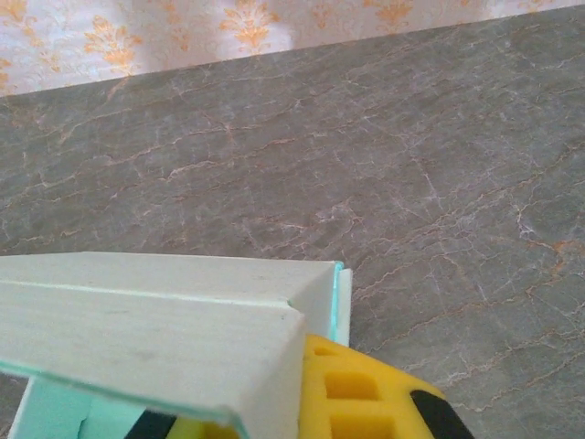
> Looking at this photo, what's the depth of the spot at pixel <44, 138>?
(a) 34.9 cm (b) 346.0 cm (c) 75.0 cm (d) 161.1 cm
(a) 34.9 cm
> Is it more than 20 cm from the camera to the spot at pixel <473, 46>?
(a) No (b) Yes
(b) Yes
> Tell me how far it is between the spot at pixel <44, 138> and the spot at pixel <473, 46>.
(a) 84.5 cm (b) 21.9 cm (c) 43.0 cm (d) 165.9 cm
(c) 43.0 cm
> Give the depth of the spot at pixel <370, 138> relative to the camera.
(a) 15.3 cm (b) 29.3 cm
(b) 29.3 cm
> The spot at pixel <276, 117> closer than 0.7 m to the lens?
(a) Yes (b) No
(a) Yes
